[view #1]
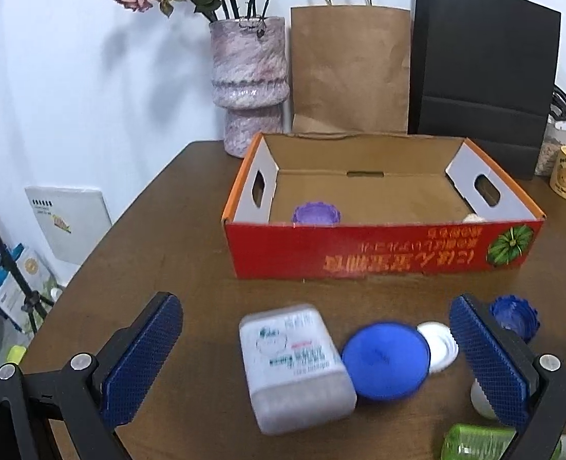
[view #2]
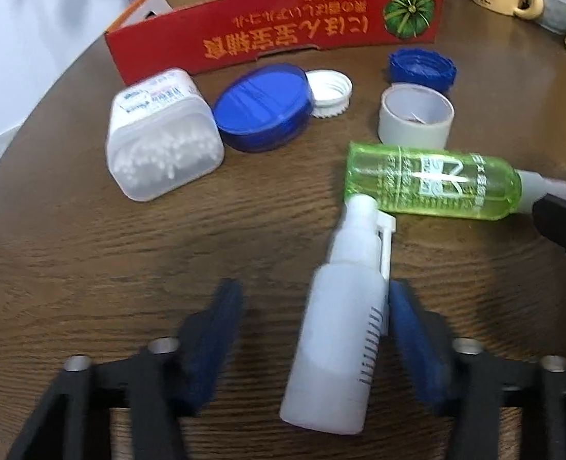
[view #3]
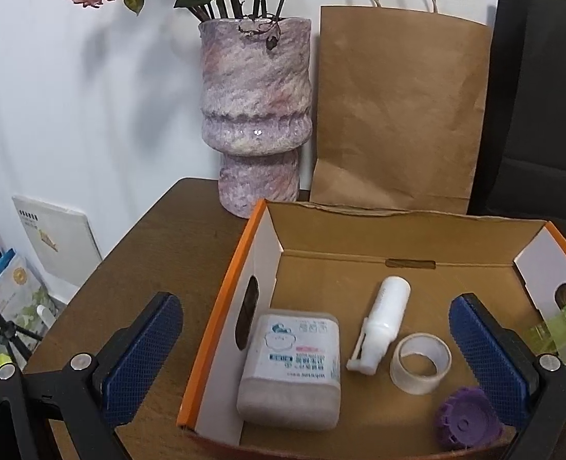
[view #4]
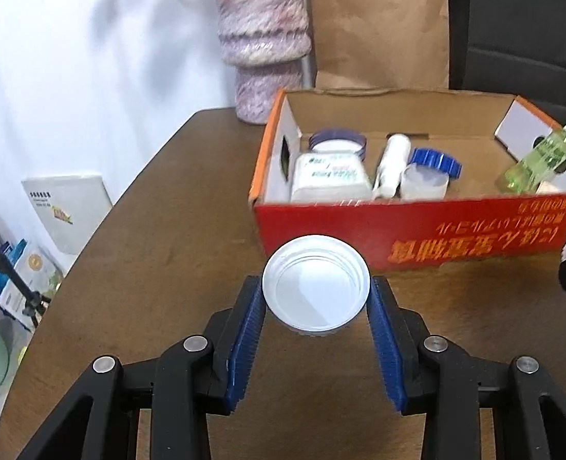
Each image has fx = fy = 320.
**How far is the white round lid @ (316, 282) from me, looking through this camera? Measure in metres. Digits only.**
0.116

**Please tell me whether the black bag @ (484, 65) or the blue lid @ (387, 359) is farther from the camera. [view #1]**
black bag

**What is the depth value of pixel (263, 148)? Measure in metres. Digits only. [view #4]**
0.235

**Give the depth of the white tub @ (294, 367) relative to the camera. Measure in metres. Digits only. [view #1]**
0.186

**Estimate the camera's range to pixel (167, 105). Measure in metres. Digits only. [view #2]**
0.158

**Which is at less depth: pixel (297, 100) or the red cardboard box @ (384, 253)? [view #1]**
red cardboard box @ (384, 253)

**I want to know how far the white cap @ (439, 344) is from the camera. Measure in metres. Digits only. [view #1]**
0.215

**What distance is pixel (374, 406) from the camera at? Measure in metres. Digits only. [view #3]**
0.200

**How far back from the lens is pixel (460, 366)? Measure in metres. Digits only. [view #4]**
0.064

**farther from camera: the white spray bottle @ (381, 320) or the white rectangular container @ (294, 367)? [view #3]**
white spray bottle

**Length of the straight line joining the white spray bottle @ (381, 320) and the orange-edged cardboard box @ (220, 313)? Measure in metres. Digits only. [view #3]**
0.126

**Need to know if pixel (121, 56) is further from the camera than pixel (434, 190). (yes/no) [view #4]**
yes

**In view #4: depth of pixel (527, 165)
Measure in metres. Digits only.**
0.242

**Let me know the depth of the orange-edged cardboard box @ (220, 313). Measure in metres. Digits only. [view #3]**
0.192

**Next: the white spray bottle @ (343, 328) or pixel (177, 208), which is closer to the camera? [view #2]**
white spray bottle @ (343, 328)

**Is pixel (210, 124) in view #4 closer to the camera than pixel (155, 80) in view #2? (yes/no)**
no

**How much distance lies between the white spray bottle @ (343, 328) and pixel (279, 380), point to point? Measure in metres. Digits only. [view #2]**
0.039

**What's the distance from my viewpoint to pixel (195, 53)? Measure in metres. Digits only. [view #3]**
0.390

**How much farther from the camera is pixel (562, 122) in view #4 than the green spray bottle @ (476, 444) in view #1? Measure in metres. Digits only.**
0.195

